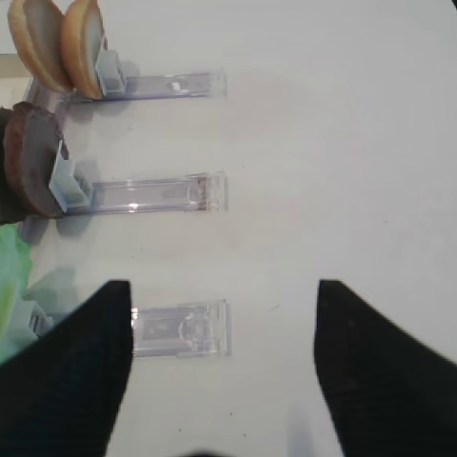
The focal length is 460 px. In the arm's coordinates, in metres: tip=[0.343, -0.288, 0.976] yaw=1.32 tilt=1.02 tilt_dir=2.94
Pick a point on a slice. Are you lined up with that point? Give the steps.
Slice: pixel (34, 19)
Going straight down, the gripper lands at: (249, 452)
Gap right in the picture ~ -0.160 m
Gap up in the picture ~ 0.301 m
Picture right, in the arm's axes = (cos(yaw), sin(yaw)) = (cos(1.32), sin(1.32)) = (0.248, 0.969)
Picture up, in the arm's axes = (-sin(yaw), cos(yaw)) = (-0.969, 0.248)
Move = gap right * picture right + gap up * picture up = -0.160 * (0.248, 0.969) + 0.301 * (-0.969, 0.248) = (-0.331, -0.080) m
New position = tip + move = (0.343, -0.288) + (-0.331, -0.080) = (0.012, -0.368) m
Distance to move = sqrt((-0.331)**2 + (-0.080)**2) = 0.341 m
Lined up (within 0.02 m)? 0.341 >= 0.02, so no
